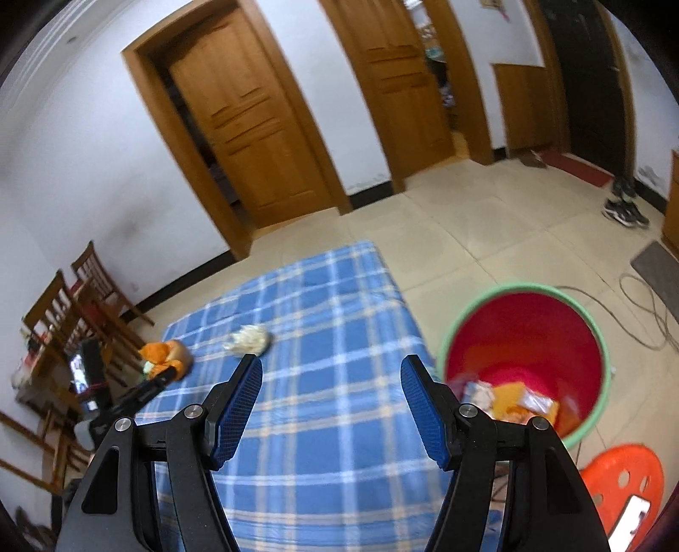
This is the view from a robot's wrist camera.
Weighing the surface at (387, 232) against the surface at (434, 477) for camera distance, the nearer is the surface at (434, 477).
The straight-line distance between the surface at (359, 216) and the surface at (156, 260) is 5.6 feet.
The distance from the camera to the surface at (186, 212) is 5.5 feet.
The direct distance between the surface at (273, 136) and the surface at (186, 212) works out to 2.8 feet.
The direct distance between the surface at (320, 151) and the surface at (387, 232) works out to 2.4 feet.
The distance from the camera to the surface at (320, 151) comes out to 5.3 feet.
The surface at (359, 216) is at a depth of 5.9 feet.
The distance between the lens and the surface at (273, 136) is 5.6 feet.
